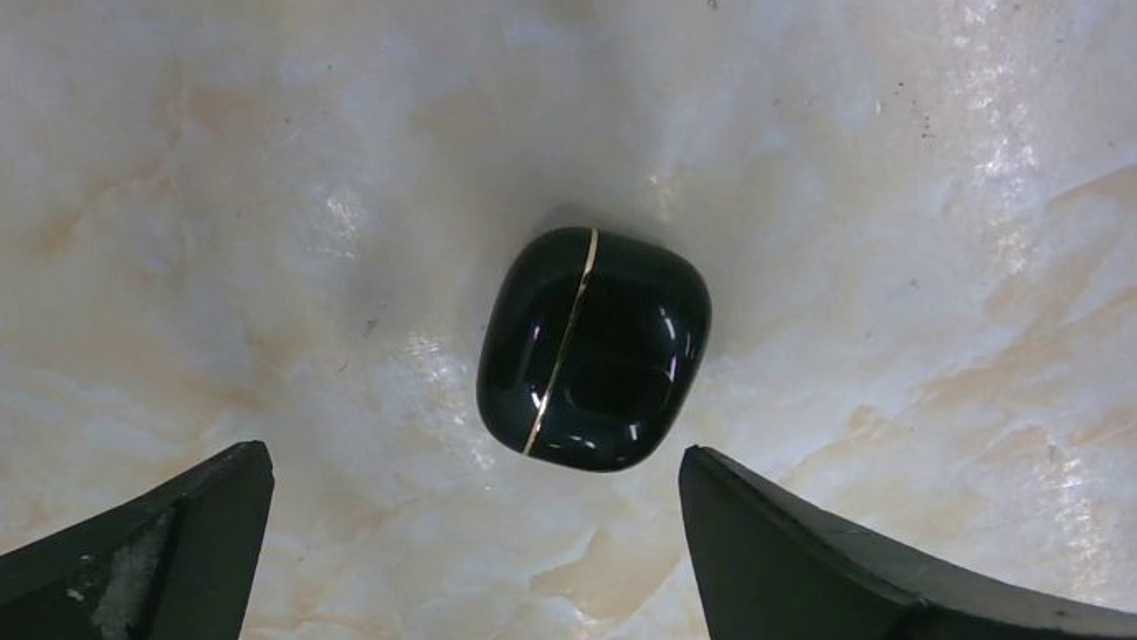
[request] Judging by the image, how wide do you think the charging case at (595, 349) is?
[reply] 4.4 cm.
